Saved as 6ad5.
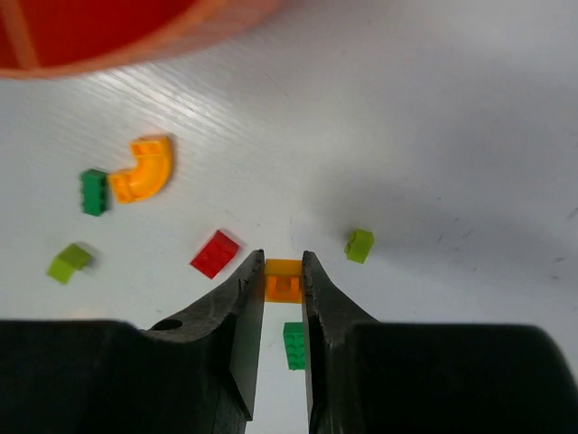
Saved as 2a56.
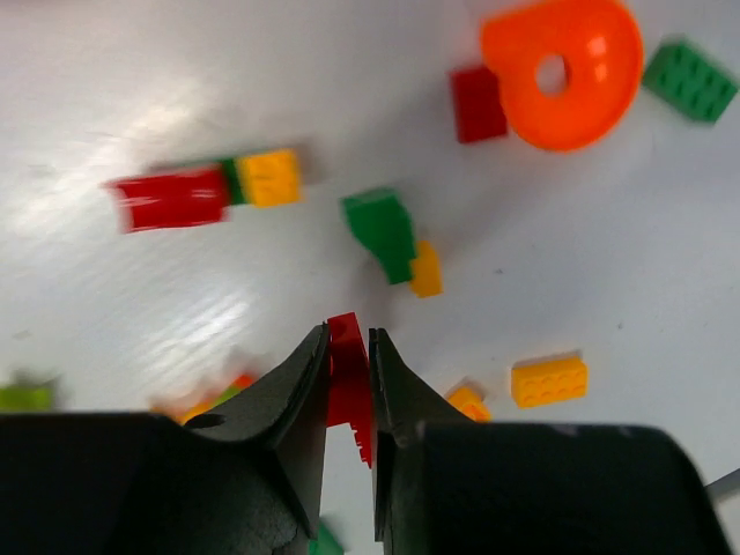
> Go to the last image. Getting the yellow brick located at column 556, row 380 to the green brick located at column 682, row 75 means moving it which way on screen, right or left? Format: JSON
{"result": "right"}
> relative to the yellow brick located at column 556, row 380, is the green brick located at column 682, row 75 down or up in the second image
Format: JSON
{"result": "up"}
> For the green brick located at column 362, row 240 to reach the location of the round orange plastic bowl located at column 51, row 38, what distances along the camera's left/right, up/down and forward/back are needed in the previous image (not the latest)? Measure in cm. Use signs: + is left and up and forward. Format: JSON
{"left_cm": 8.6, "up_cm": 5.0, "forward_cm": -11.0}
